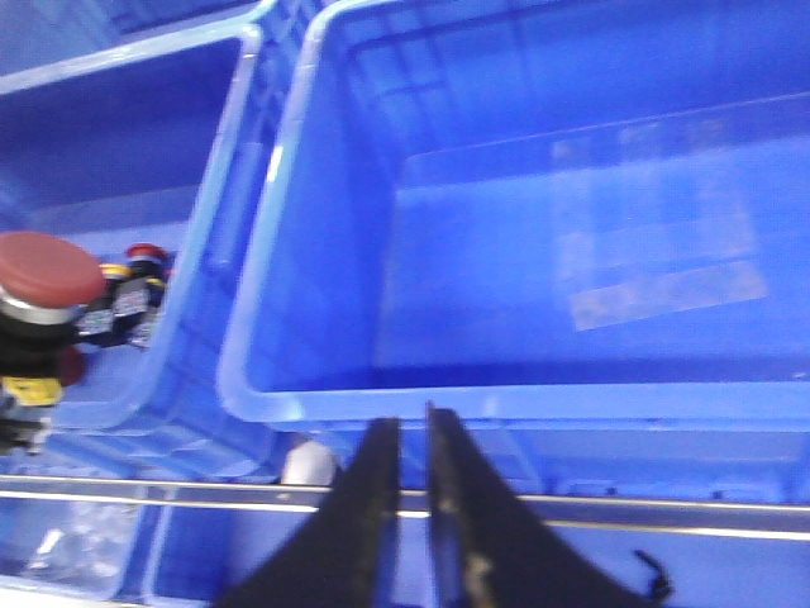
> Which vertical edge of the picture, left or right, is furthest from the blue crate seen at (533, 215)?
left
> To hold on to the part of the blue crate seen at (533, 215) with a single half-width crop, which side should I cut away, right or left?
left
